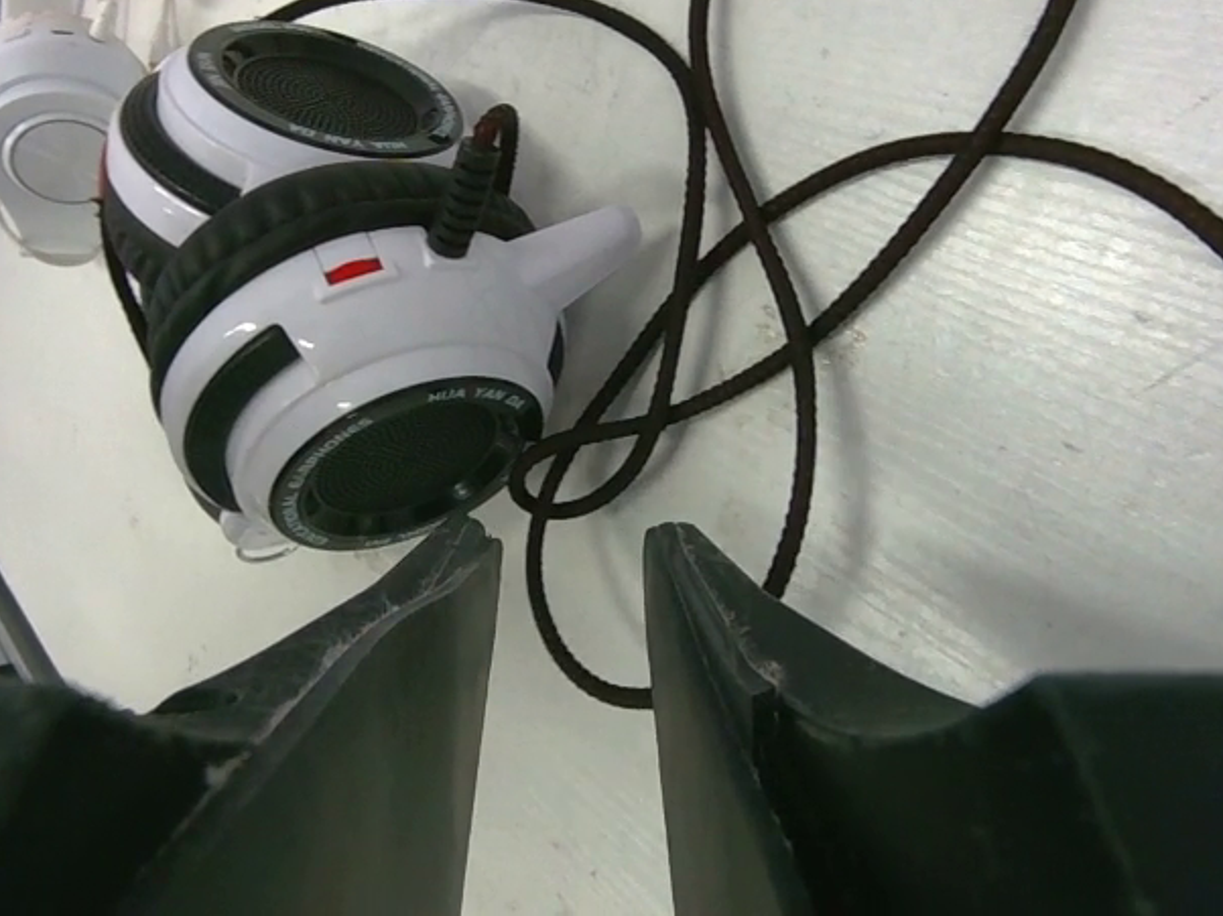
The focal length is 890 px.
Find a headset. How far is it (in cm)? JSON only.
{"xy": [354, 291], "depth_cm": 17.3}
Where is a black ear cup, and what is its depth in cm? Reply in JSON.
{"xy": [324, 204], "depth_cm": 17.6}
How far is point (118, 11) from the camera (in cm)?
42.9
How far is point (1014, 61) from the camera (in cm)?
16.6
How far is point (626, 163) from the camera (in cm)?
22.8
